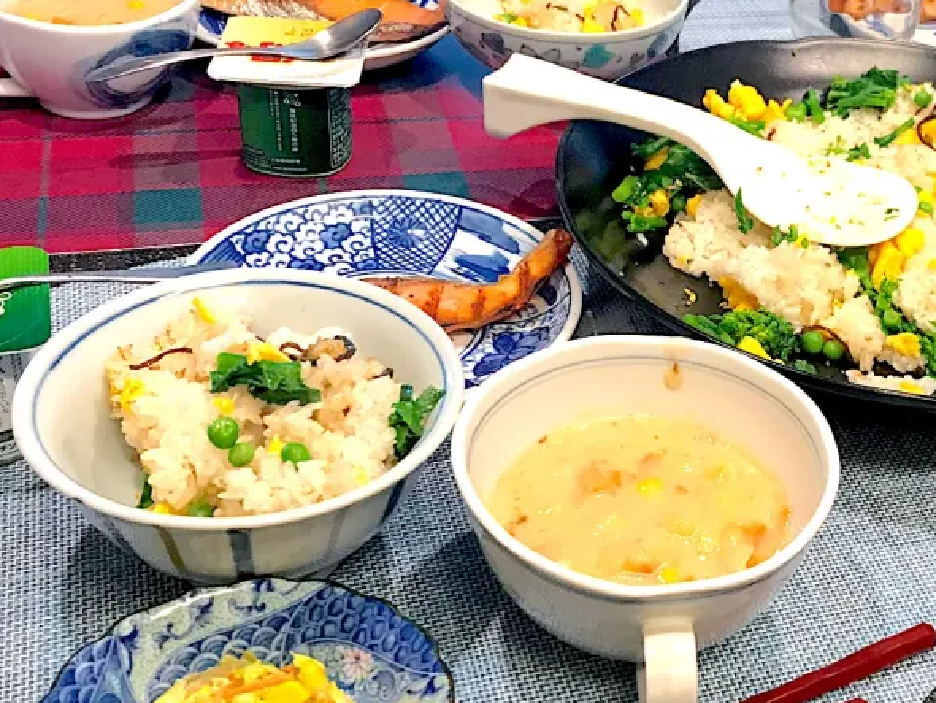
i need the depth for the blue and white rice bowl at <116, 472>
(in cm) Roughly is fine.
52 centimeters
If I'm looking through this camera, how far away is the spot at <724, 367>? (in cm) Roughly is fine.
52 centimeters
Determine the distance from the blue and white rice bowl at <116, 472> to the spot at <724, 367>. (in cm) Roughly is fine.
18 centimeters
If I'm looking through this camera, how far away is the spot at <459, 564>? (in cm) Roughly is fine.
53 centimeters
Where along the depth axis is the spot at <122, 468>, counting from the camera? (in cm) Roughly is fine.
52 centimeters
